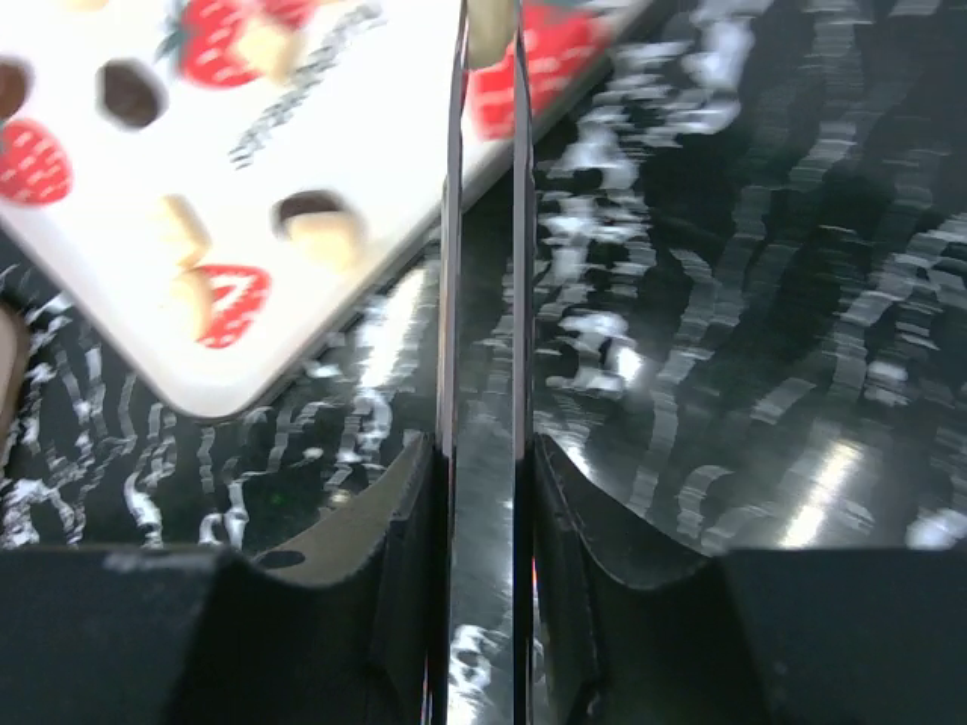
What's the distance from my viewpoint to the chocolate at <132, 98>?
approximately 31.4 centimeters
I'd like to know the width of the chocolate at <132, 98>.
approximately 3.9 centimeters
